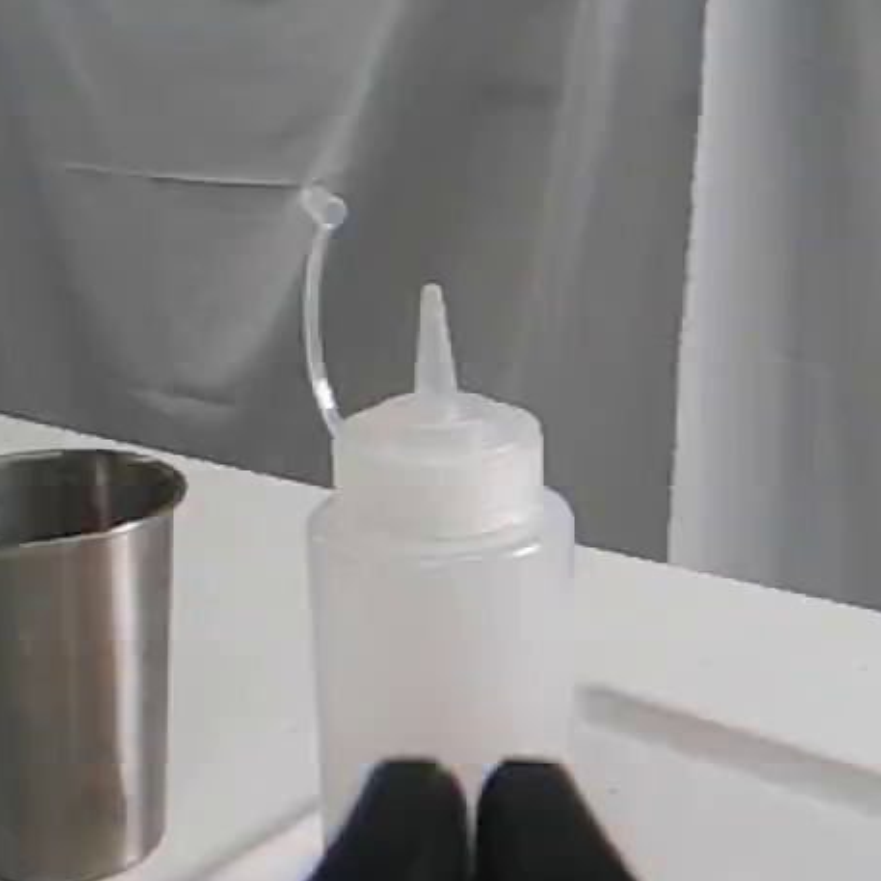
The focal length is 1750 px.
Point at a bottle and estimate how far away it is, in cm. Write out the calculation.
Pixel: (438, 531)
Edges: (308, 564), (572, 549)
Apparent size = √((572 - 308)² + (564 - 549)²) = 264 px
Physical size ≈ 6.7 cm
Depth = focal length × physical size / apparent size = 1750 × 6.7 / 264 = 44.4 cm
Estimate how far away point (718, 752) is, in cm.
63.8
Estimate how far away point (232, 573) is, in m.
0.819
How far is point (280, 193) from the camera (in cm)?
187.0
